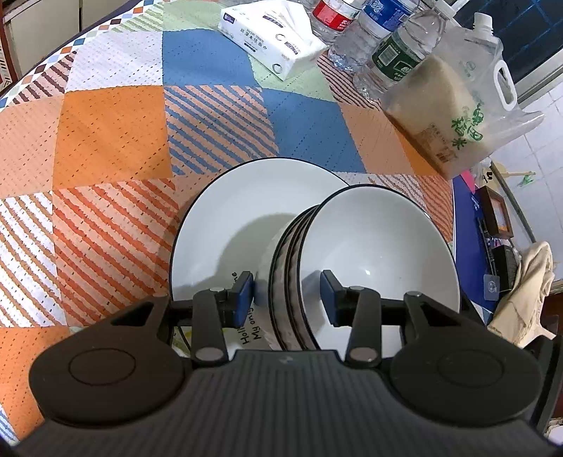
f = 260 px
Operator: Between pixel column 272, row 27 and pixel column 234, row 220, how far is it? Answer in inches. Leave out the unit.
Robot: 10.8
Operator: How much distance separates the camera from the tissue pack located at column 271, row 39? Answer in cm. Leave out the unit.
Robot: 28.1
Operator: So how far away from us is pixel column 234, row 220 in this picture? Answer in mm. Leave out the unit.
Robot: 185
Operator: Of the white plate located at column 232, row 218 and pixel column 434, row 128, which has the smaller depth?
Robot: white plate located at column 232, row 218
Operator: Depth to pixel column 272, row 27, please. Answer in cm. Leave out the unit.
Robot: 28.4
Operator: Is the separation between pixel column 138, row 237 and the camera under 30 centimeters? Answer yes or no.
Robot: yes
